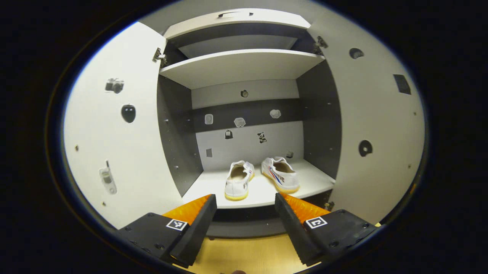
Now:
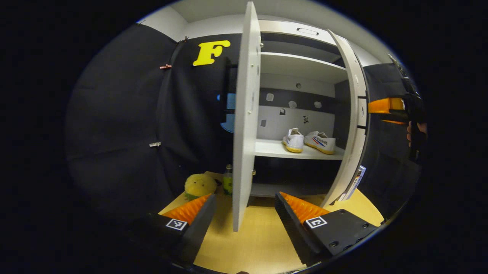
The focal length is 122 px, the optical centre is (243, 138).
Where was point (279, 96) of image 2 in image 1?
[220, 114]
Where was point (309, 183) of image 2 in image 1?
[276, 220]
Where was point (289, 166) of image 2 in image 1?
hidden
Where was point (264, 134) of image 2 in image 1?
[212, 166]
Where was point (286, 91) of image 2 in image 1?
[229, 105]
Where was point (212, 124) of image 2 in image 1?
hidden
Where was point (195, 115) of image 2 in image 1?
hidden
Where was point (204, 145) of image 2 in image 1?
hidden
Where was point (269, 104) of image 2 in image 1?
[210, 128]
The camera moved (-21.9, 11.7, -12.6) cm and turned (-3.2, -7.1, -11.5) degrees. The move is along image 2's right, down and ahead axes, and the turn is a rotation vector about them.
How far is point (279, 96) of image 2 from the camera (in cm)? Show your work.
Match in image 1: (220, 114)
Lens distortion: too large to triangulate
Depth ≈ 64.6 cm
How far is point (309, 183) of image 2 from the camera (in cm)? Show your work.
Match in image 1: (276, 220)
Lens distortion: too large to triangulate
Depth ≈ 49.7 cm
